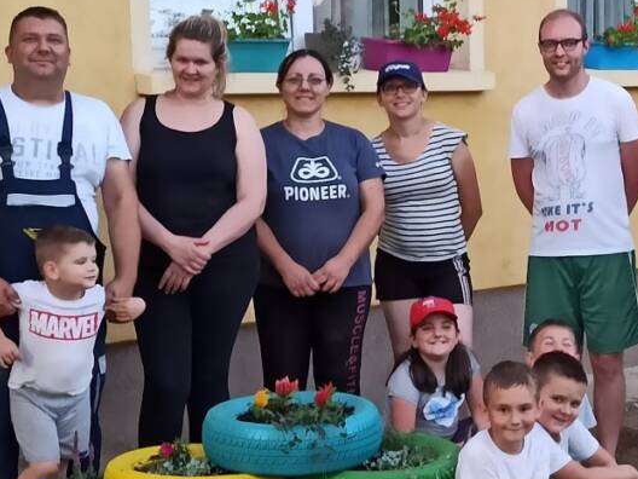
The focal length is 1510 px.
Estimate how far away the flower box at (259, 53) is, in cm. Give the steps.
Opposite edges: (228, 52), (288, 51)
Physical span ≈ 28.8 cm
Span in pixels = √((288 − 228)² + (52 − 51)²) = 60 px
Depth = focal length × physical span ÷ span in pixels = 1510 × 28.8 ÷ 60 = 724.8 cm
